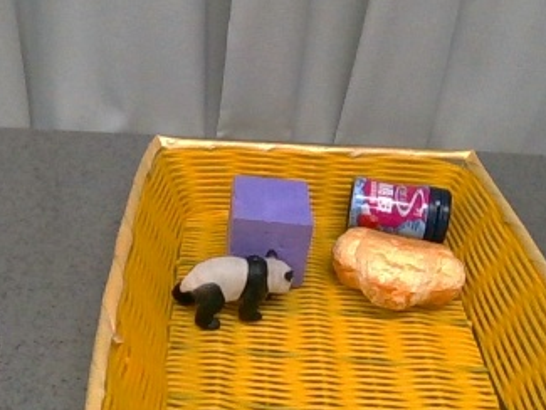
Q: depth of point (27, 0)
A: About 64 cm
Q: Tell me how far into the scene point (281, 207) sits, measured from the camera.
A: About 50 cm
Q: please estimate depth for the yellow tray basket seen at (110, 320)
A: About 39 cm
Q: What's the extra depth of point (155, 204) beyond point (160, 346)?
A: About 9 cm
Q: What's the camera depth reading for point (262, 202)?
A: About 50 cm
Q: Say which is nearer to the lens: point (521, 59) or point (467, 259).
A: Point (467, 259)
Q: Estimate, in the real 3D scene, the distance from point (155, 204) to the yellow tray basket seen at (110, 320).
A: About 16 cm
